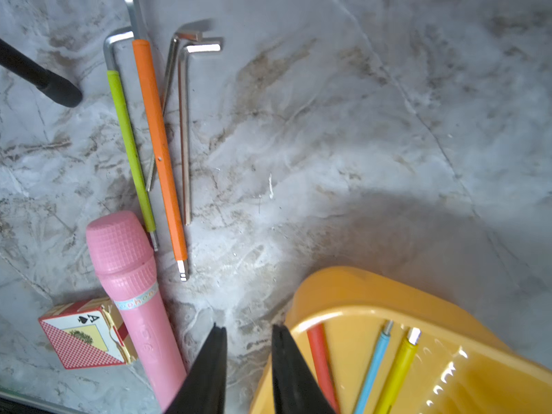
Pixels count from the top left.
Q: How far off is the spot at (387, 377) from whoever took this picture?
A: I'd estimate 21.6 cm.
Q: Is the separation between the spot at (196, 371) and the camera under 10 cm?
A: yes
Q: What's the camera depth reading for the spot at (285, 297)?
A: Roughly 20.8 cm from the viewpoint.
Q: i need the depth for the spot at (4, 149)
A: Roughly 19.1 cm.
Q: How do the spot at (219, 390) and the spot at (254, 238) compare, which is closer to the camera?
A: The spot at (219, 390) is nearer.
